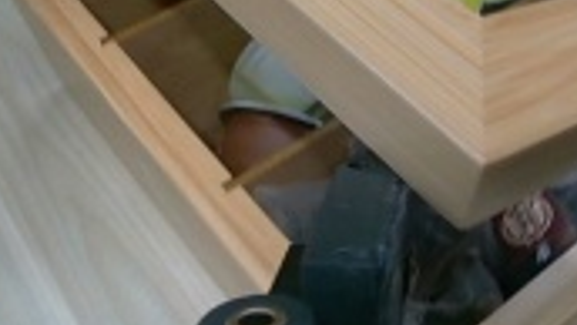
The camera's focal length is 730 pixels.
Q1. Depth check: which is nearer the camera, the surface at (72, 55) or the surface at (145, 182)?
A1. surface at (72, 55)

Q2. closer one? the surface at (72, 279) / the surface at (35, 88)
A2. surface at (72, 279)

Q3. Is the surface at (360, 28) nearer the camera than the surface at (15, 108) is?
A3. yes

Q4. distance from the surface at (35, 88) to the surface at (360, 28) (centimeters)?
A4. 25.7

Q5. Determine whether the surface at (494, 152) is located at a distance greater than 10 cm from the camera.
A5. no

